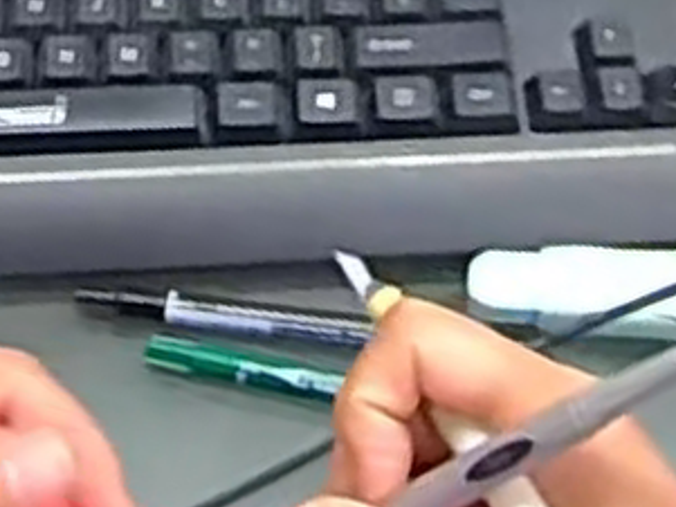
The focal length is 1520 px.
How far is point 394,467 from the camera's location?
13.09 inches

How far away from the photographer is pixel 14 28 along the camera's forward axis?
466mm

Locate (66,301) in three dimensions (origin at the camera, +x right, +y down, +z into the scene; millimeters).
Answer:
(-80, 14, 454)

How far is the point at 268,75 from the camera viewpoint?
463 mm

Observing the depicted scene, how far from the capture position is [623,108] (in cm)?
46.8

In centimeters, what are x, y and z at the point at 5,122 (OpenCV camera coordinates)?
(-9.8, -3.9, 45.0)

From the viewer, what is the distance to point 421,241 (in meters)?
0.457

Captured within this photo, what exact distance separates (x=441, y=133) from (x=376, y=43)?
0.035 m

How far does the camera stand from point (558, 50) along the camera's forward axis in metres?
0.473

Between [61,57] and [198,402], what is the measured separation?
114 millimetres

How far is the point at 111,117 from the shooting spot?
454 mm

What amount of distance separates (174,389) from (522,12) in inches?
6.31

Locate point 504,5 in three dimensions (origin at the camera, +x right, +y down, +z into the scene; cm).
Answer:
(5.3, -7.9, 47.8)

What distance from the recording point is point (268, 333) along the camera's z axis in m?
0.443

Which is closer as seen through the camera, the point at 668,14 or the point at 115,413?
the point at 115,413

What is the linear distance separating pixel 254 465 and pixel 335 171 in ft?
0.298

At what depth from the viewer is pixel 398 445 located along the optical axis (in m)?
0.333

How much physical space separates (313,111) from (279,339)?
2.80 inches

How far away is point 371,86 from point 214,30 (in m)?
0.052
